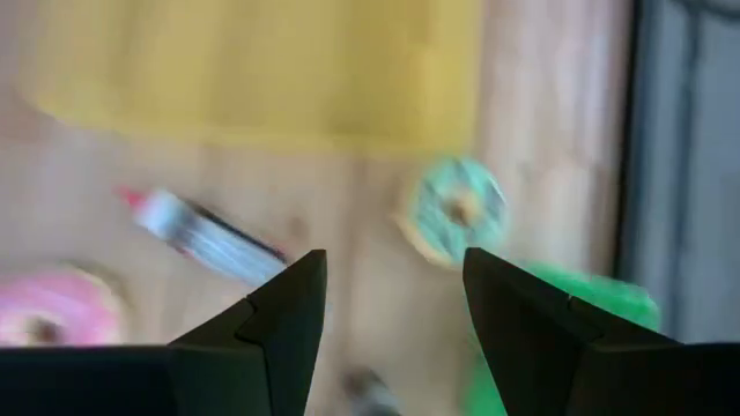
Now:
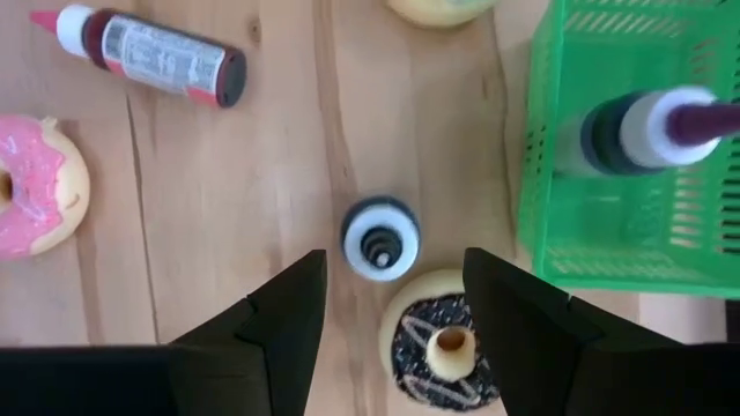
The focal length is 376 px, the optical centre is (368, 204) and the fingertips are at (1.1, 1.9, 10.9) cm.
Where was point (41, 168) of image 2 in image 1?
[94, 329]
